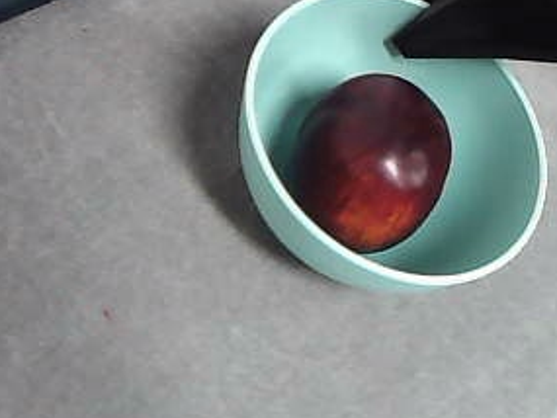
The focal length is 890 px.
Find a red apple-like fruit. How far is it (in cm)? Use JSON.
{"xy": [370, 172], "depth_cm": 31.0}
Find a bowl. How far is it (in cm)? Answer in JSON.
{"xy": [331, 38], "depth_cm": 35.0}
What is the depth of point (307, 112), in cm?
33.2
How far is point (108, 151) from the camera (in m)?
0.327
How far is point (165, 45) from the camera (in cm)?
35.4
